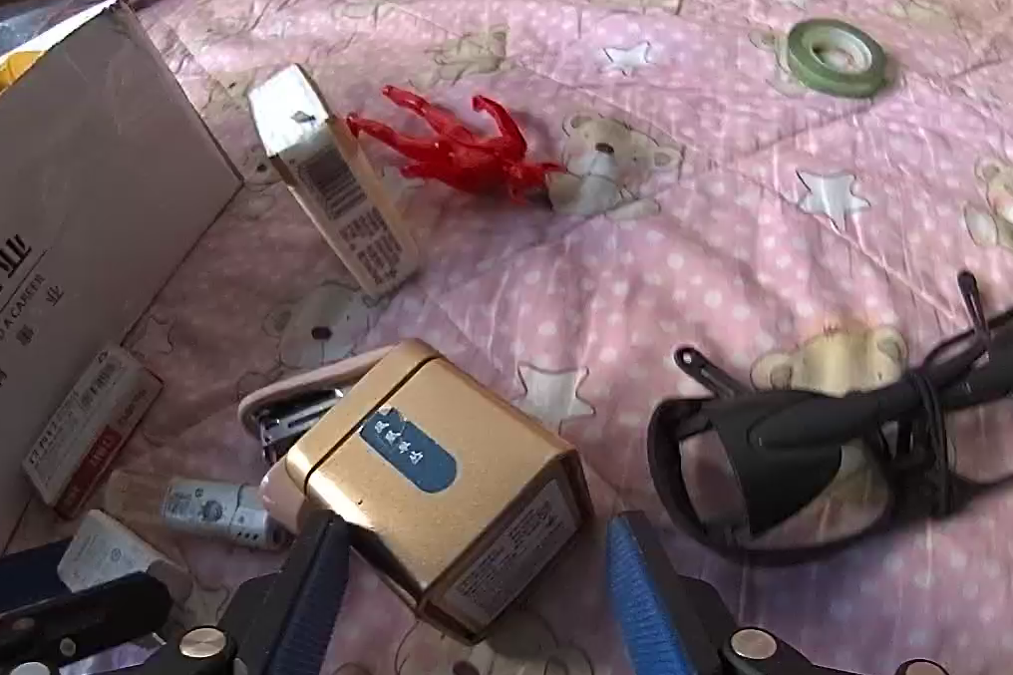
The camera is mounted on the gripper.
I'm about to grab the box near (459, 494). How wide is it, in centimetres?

4.4

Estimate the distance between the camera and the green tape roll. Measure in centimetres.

21.9

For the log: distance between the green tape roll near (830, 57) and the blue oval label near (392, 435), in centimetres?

25.3

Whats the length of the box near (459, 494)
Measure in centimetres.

6.3

